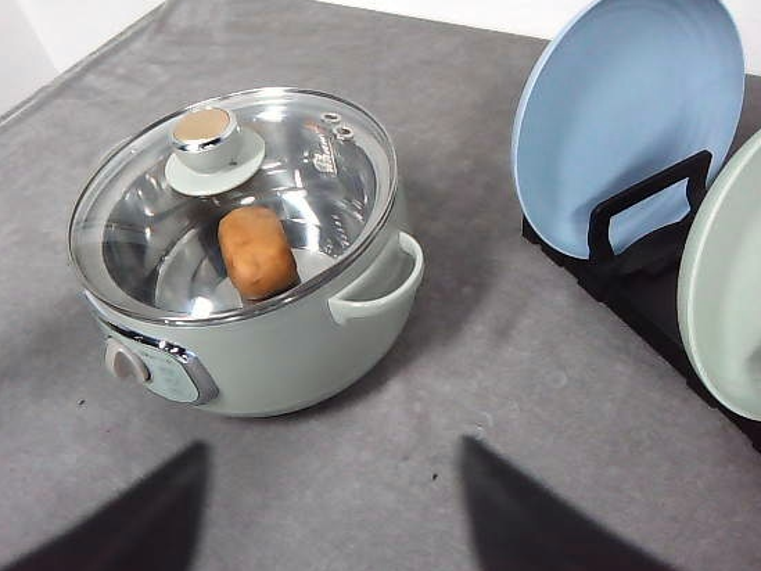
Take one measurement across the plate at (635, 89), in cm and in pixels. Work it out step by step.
Physical span ≈ 19.2 cm
Opposite edges: (514, 177), (738, 38)
Span in the image = √((738 − 514)² + (177 − 38)²) = 264 px
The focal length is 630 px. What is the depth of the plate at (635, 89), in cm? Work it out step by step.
Depth = focal length × physical span / span in the image = 630 × 19.2 / 264 = 45.8 cm
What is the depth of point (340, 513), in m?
0.424
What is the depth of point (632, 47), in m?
0.452
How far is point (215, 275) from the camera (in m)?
0.549
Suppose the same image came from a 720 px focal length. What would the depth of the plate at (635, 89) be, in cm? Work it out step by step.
Depth = focal length × physical span / span in the image = 720 × 19.2 / 264 = 52.4 cm
